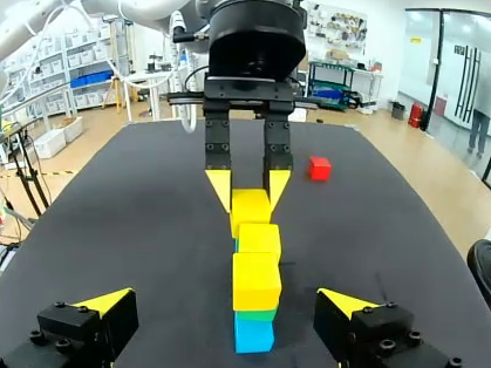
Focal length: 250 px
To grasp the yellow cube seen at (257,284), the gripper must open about 29 millimeters.
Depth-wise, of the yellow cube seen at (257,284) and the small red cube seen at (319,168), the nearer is the yellow cube.
